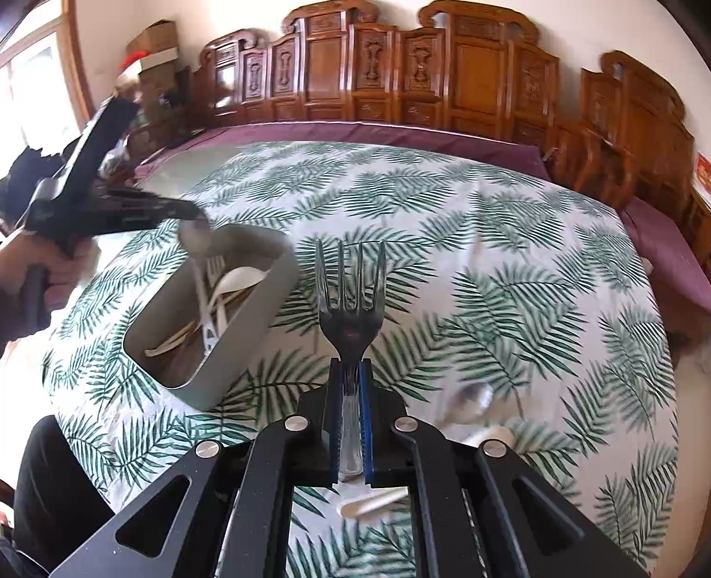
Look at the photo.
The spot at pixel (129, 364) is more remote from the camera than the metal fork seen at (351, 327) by 12 cm.
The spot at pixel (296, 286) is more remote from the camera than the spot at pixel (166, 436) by 12 cm.
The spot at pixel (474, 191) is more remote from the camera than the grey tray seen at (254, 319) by 19 cm.
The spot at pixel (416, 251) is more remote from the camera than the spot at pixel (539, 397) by 14 cm.
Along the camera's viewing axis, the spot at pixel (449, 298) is 30 cm out.
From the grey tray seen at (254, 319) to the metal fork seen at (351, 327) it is 16 cm.
